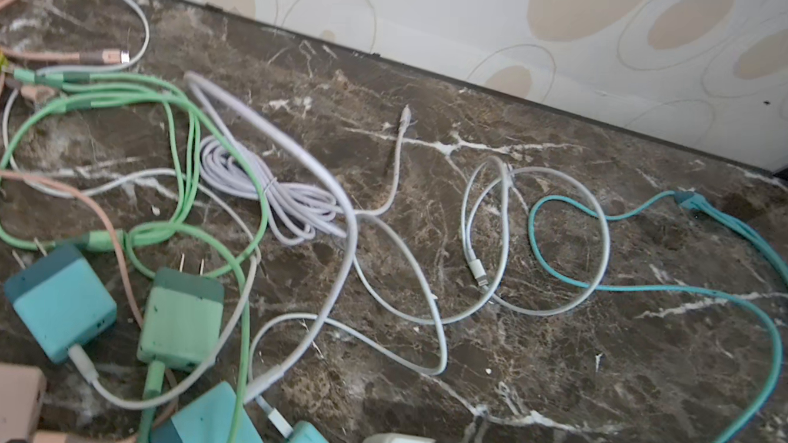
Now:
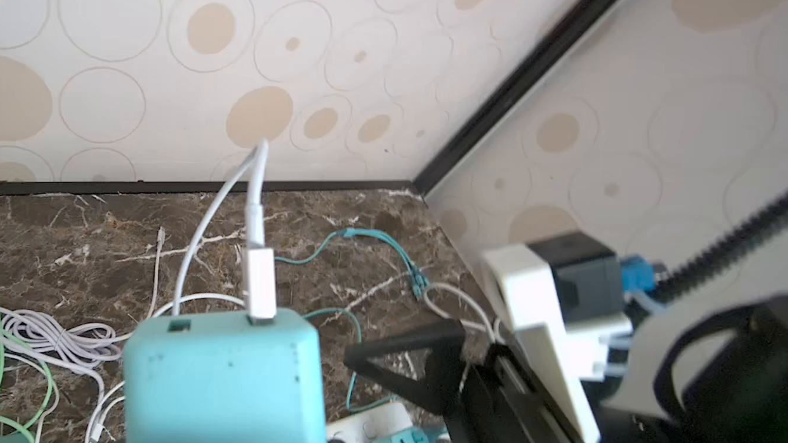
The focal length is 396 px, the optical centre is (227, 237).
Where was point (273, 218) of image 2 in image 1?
[561, 148]
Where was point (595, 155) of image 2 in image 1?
out of view
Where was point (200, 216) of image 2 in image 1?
[457, 112]
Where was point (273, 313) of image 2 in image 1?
moved
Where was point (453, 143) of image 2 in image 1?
out of view
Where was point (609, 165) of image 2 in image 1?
out of view
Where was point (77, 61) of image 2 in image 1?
out of view
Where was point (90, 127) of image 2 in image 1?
out of view
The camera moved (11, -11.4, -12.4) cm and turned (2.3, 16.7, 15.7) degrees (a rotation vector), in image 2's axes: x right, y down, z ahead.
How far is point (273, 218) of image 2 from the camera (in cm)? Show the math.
Same point in image 1: (561, 148)
Lens distortion: small
Corrected for the turn = (561, 148) rotated by (-2.3, -16.7, -15.7) degrees = (371, 119)
Parallax in y = 119 - 218 = -99 px
Pixels from centre = 119 - 237 = -118 px
Depth = (focal length · move down - pixels from centre · move ahead) / parallax = (396 · (-11.4) - (-118) · (-12.4)) / (-99) = (-4514.4 - 1463.2) / (-99) = -5977.6 / (-99) = 60.4 cm
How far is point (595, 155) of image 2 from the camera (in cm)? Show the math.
Same point in image 1: out of view, so can't triangulate
Depth by eye ≈ 58.7 cm
